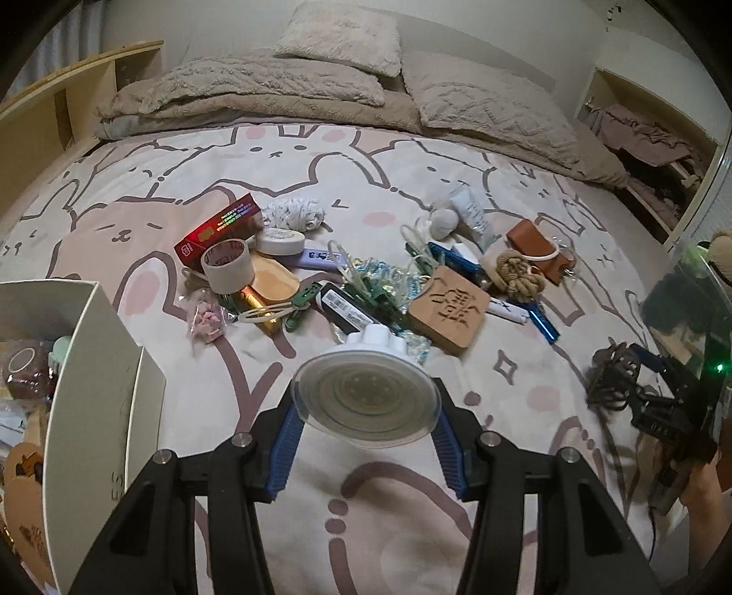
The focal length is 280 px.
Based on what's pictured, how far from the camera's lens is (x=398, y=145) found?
1.697 ft

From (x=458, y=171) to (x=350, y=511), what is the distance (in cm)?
58.5

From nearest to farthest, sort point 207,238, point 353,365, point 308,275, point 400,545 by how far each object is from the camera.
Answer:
point 353,365 → point 400,545 → point 207,238 → point 308,275

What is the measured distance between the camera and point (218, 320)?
0.220 meters

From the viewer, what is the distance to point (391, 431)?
4.08 inches

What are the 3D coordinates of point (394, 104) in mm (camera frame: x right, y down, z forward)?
(83, -563, 598)

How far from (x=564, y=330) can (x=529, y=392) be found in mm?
128

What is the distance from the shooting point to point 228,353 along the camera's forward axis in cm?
21.2

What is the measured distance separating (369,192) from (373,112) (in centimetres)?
39.8

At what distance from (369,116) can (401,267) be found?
0.538 m

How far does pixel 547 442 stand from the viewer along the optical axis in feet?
0.642

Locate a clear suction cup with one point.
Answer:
[366,398]

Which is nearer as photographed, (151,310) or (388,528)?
(388,528)

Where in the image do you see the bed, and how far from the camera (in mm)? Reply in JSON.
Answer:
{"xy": [389, 151], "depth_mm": 491}

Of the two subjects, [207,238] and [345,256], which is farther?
[345,256]

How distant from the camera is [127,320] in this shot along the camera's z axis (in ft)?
0.682

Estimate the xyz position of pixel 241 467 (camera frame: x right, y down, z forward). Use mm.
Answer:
(-35, 43, 66)

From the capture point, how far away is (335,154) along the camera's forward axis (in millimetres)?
445

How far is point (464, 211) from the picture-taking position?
0.341 metres
